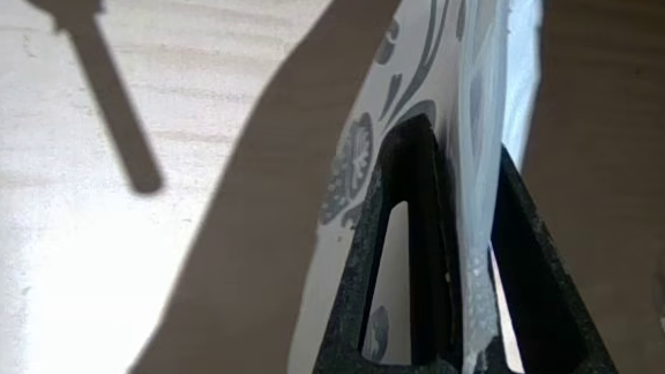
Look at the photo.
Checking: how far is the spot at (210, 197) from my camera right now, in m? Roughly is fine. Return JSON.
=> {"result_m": 0.26}
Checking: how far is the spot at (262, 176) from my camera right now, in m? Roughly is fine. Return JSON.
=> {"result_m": 0.27}
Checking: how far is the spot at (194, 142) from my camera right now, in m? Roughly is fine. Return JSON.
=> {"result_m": 0.26}
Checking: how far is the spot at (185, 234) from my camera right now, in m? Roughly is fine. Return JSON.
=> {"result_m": 0.25}
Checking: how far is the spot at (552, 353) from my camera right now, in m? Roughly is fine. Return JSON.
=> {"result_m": 0.09}
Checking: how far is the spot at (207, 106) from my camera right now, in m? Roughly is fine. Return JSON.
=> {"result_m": 0.27}
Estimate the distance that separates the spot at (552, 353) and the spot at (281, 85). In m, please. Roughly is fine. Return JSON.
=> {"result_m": 0.21}
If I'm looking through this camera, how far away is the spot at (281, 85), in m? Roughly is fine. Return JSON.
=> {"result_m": 0.28}
